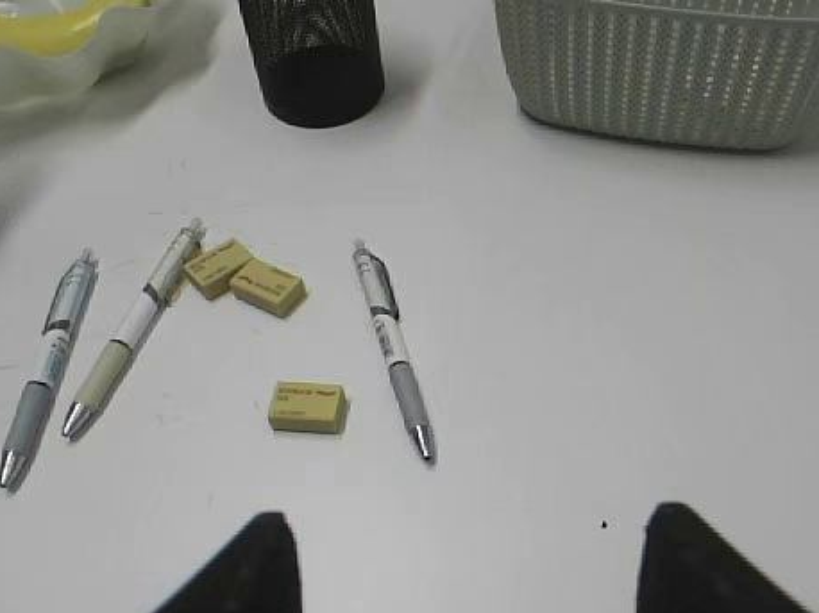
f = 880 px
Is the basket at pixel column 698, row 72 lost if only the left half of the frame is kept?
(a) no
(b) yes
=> b
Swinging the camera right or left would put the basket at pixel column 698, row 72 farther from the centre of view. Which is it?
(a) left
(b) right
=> a
